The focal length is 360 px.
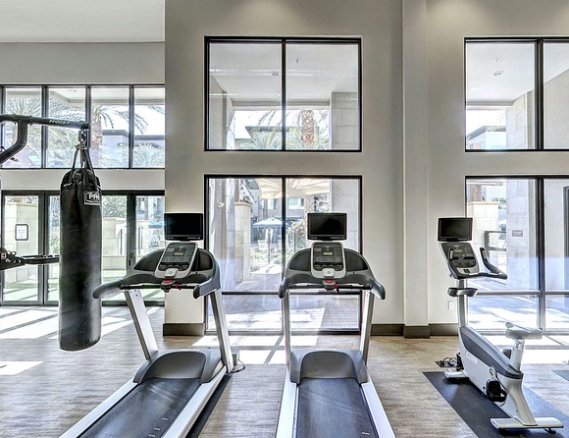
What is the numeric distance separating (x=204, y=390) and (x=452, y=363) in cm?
277

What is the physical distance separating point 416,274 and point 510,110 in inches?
112

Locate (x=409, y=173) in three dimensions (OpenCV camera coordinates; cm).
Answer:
(177, -64, 510)

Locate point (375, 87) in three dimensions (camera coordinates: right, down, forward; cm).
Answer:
(133, -191, 530)

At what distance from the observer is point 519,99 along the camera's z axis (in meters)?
5.40

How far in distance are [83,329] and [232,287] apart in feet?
8.85

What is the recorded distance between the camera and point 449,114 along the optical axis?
205 inches

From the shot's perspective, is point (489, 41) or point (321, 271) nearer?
point (321, 271)

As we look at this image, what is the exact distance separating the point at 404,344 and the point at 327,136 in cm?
314

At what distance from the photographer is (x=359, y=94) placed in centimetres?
536

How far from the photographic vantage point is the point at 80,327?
2945 millimetres

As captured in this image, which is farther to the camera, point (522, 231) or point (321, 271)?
point (522, 231)

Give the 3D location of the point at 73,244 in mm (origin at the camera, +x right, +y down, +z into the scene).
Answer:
(-1621, 193, 2851)

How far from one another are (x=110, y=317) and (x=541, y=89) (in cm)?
779

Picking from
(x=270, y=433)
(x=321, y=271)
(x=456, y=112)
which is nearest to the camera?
(x=270, y=433)

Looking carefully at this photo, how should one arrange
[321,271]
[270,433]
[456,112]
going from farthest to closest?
[456,112], [321,271], [270,433]

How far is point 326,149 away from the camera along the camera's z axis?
5.42 m

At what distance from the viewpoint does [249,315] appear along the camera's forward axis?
18.3 ft

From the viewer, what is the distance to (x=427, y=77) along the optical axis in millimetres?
5213

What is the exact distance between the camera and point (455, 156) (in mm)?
5222

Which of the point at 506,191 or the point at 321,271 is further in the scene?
the point at 506,191

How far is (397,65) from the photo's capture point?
17.3 feet

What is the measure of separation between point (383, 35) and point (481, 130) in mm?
2005
